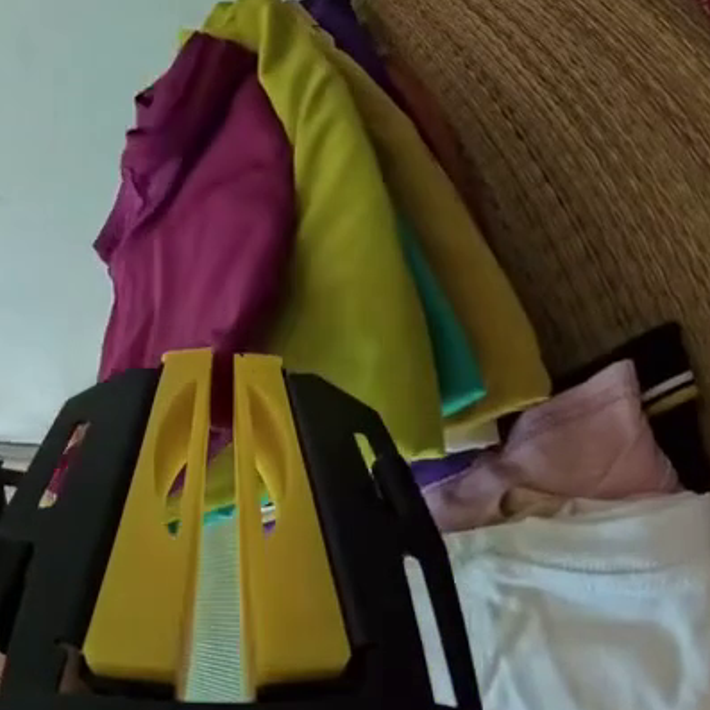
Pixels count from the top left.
Depth-wise, which is further back, the point at 444,279 or the point at 33,43?
Answer: The point at 33,43 lies farther out.
At what distance from the camera does the point at 623,167 appear? I need it in cm.
Answer: Depth: 30.0 centimeters.
depth of the point at 549,206
I need it in cm.
Answer: 33.7 centimeters or so.
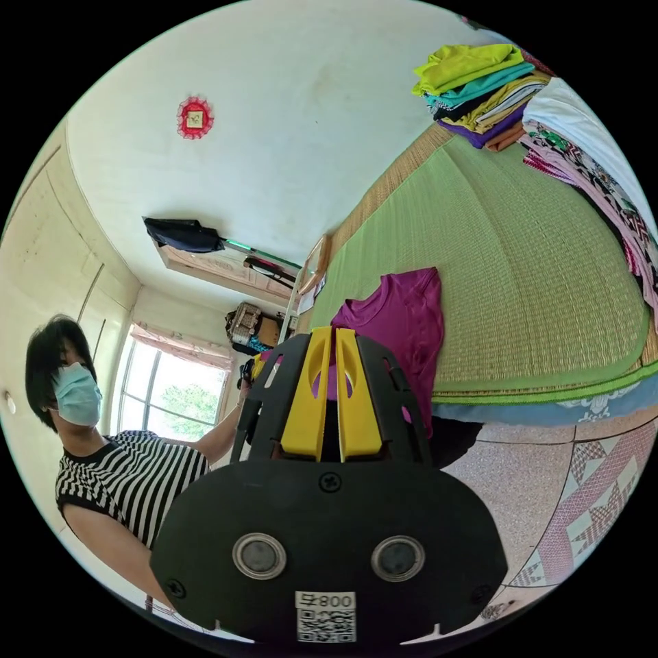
Depth-wise, which is further back, the point at 436,225 or the point at 218,308?
Answer: The point at 218,308 lies farther out.
At what distance from the camera does the point at 442,246 appear? I need it in cm.
Answer: Depth: 41.5 centimeters.
depth of the point at 480,453
I need it in cm.
Answer: 60.1 centimeters or so.
